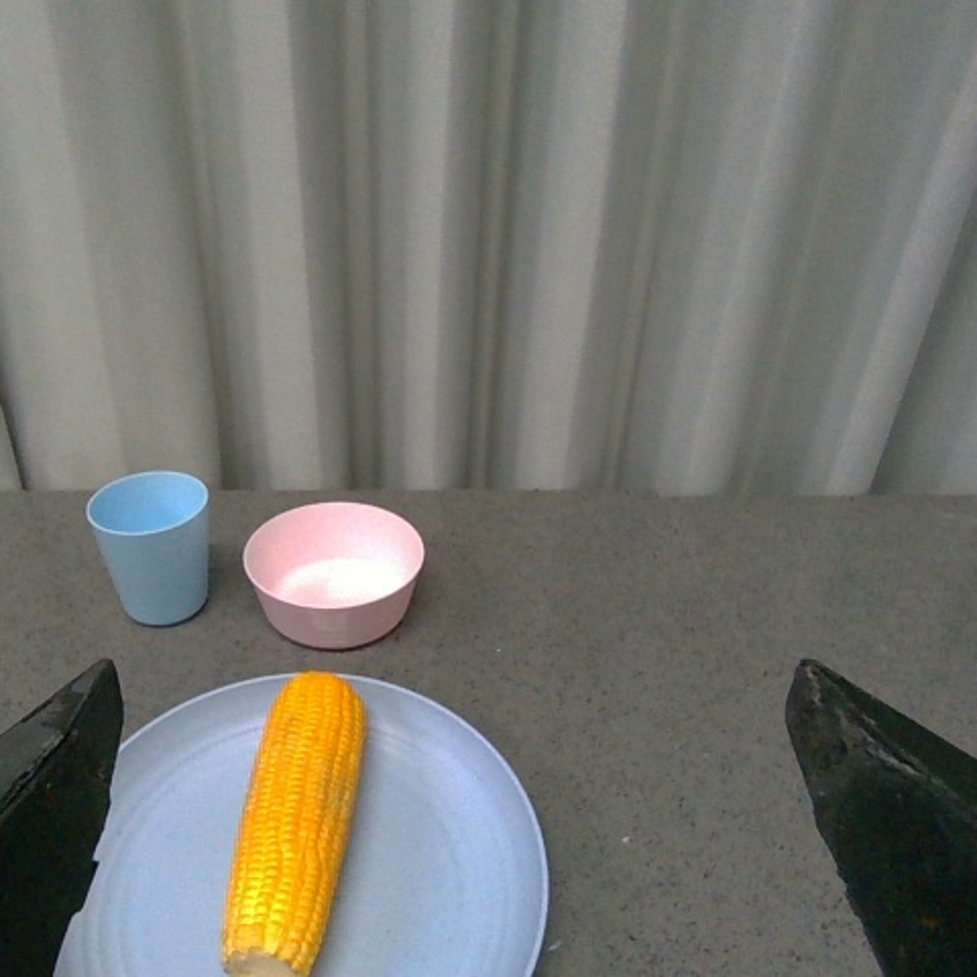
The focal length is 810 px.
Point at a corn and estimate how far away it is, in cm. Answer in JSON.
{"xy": [298, 813], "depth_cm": 35.8}
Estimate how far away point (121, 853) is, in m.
0.380
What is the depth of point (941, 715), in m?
0.470
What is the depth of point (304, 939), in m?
0.320
